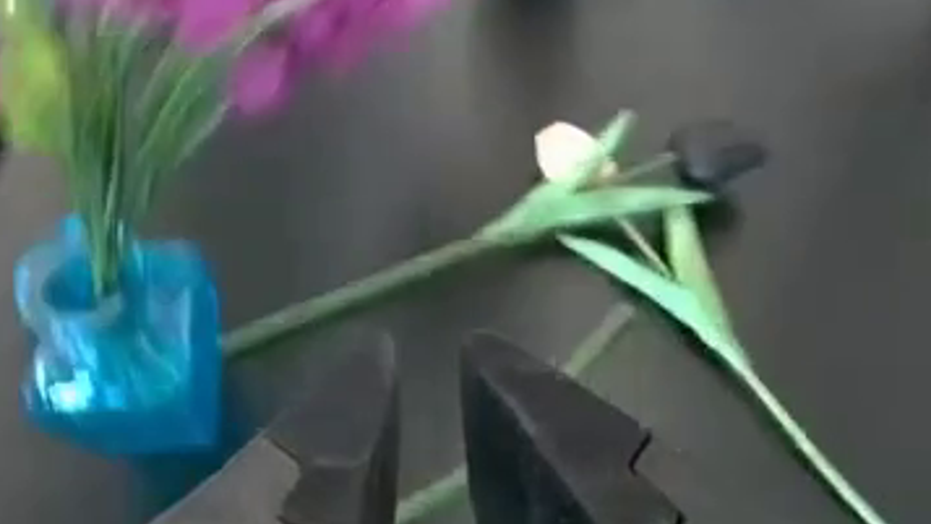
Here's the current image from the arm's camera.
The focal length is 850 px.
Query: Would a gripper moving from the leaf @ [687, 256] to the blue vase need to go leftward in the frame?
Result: yes
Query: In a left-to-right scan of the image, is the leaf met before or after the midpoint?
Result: after
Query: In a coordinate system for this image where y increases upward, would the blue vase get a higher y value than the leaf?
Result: no
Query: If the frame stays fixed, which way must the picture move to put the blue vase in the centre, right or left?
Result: right
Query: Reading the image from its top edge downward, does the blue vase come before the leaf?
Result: no
